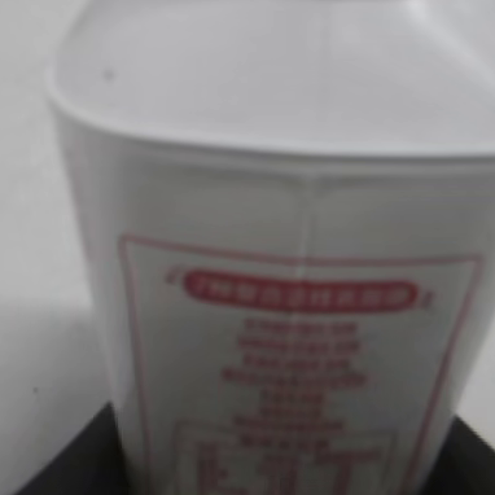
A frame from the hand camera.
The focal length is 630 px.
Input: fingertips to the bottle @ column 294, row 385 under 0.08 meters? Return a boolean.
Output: True
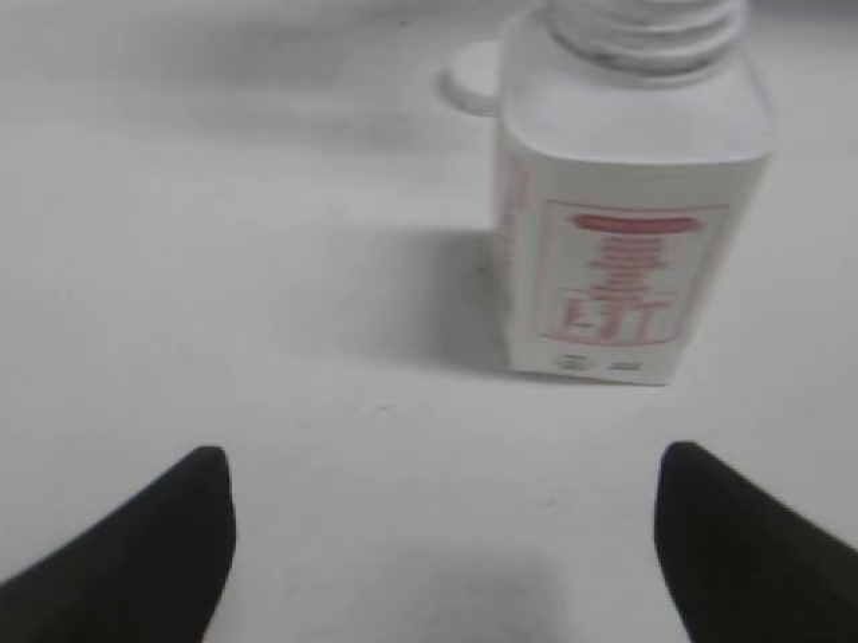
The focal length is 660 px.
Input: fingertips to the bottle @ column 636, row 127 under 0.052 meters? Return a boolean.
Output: False
